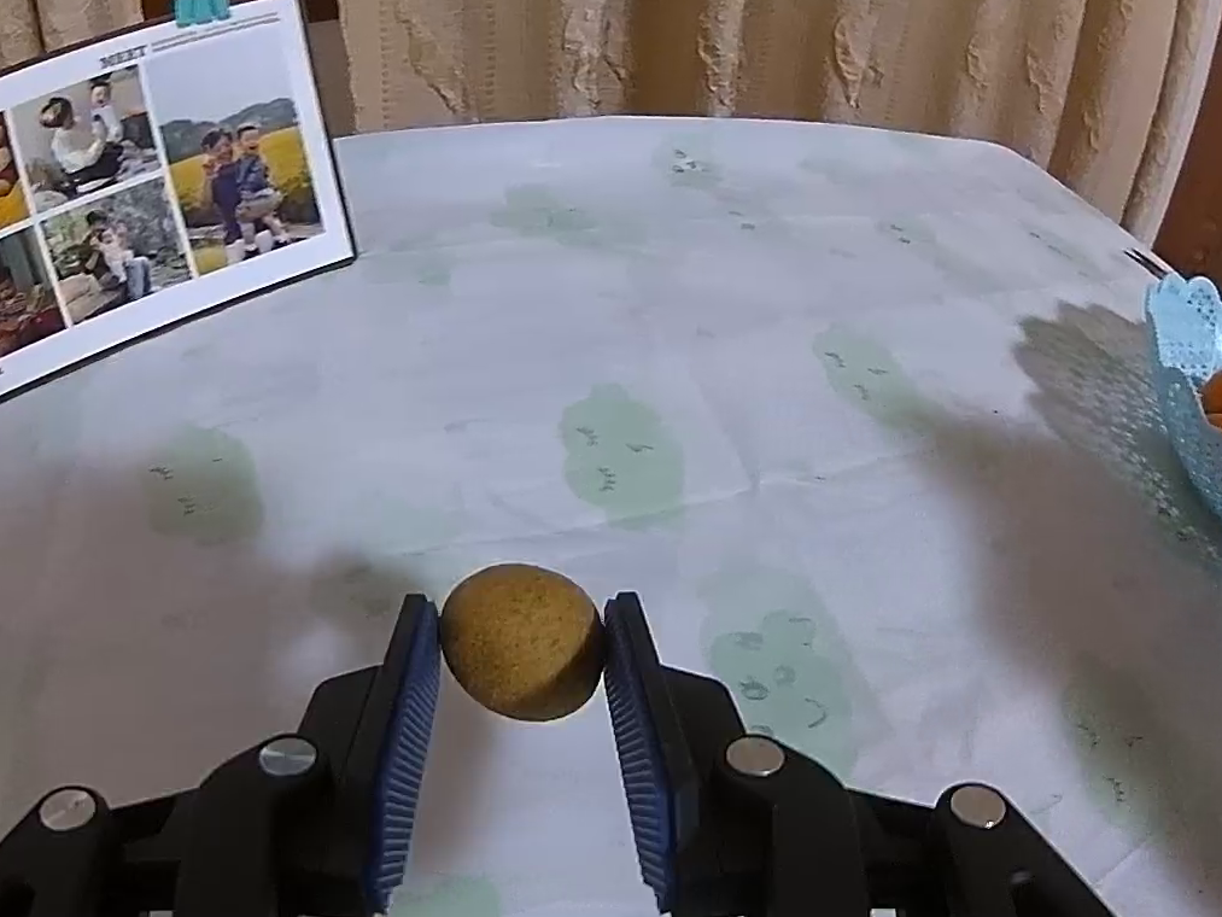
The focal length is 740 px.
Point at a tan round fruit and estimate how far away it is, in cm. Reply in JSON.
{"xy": [518, 629], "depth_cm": 11.0}
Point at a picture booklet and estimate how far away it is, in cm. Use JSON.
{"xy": [103, 193], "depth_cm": 28.2}
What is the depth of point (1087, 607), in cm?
20.1
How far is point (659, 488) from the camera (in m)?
0.249
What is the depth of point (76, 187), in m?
0.274
